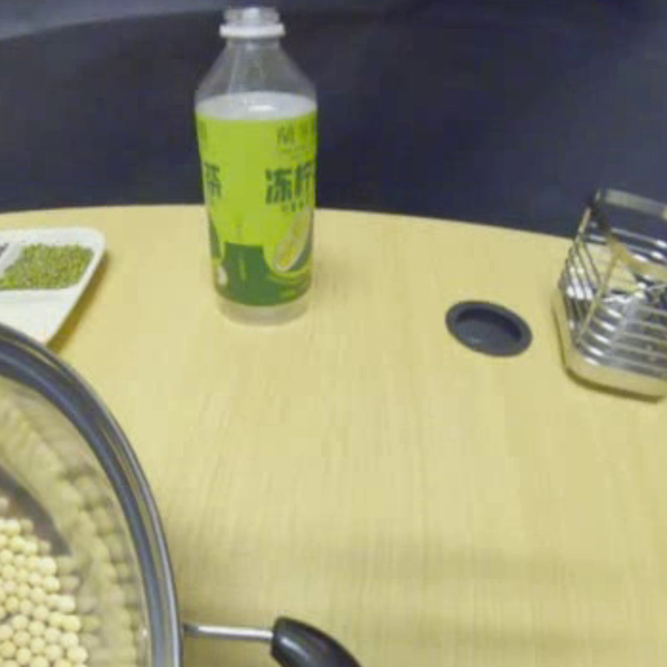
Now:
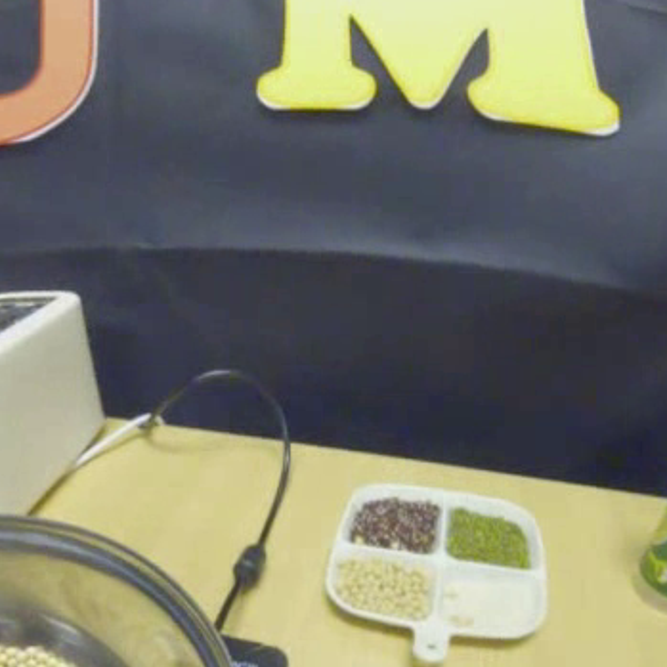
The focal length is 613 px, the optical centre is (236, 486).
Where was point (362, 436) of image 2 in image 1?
[16, 211]
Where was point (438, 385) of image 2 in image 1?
[70, 145]
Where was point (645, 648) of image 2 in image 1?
[204, 364]
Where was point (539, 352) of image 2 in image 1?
[165, 91]
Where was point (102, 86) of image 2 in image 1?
out of view
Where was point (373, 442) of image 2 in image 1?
[29, 214]
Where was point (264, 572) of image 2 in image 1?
out of view
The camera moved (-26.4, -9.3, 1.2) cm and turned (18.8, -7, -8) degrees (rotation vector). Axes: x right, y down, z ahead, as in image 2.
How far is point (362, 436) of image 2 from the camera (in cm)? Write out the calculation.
Match in image 1: (16, 211)
Lens distortion: too large to triangulate
Depth by eye ≈ 66.2 cm
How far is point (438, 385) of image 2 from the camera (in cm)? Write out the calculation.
Match in image 1: (70, 145)
Lens distortion: too large to triangulate
Depth by eye ≈ 60.6 cm
